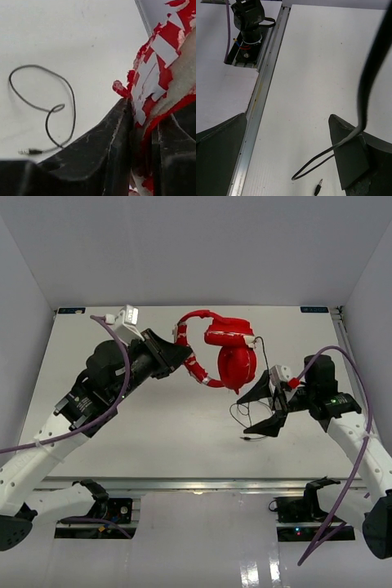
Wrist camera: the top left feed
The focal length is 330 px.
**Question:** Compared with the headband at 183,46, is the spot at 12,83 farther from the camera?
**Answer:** Yep.

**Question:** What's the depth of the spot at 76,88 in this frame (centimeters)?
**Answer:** 60.8 cm.

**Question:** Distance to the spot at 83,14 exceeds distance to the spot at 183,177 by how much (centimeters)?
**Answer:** 63.5 cm.

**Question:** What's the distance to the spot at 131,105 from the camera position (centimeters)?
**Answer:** 13.2 cm.

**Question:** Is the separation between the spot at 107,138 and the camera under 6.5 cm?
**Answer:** Nope.

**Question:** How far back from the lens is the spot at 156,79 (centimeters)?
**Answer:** 10.1 cm.

